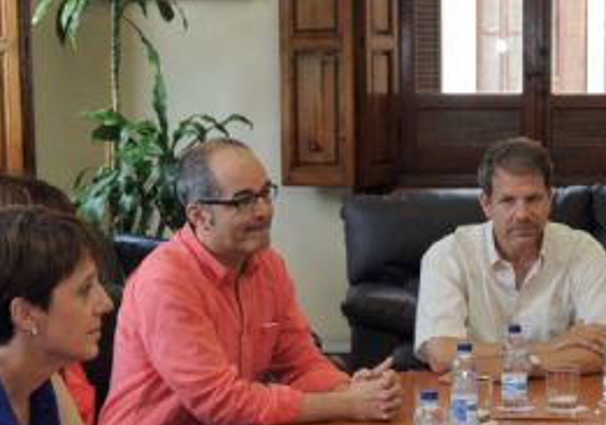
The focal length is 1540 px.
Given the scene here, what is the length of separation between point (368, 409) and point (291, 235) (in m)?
4.26

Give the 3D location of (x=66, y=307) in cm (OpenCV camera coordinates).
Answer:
(-37, 15, 239)

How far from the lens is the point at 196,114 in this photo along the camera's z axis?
753cm

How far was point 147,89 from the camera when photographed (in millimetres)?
7553

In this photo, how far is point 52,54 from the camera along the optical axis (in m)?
7.30

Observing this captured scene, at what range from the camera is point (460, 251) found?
4.27 m

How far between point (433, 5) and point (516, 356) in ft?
13.9

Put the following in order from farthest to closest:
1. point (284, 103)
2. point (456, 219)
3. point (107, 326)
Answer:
point (284, 103) → point (456, 219) → point (107, 326)

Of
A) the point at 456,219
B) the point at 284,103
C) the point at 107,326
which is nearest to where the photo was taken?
the point at 107,326

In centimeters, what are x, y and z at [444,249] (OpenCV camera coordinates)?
(39, 10, 425)

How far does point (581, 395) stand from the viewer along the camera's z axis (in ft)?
11.8

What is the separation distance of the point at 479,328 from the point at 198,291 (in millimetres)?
1055

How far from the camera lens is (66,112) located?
742 centimetres

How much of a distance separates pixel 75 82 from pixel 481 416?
14.9ft

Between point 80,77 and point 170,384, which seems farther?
point 80,77

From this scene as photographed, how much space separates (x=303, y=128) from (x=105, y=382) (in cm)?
344

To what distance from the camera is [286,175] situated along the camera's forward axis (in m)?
7.26

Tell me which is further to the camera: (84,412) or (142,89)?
(142,89)

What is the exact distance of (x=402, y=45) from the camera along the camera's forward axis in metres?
7.66

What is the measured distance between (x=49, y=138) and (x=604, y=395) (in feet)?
14.4

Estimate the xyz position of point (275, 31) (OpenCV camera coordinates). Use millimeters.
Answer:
(-133, -871, 7473)

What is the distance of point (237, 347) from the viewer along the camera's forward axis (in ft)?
11.8

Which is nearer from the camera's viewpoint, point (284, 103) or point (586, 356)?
point (586, 356)
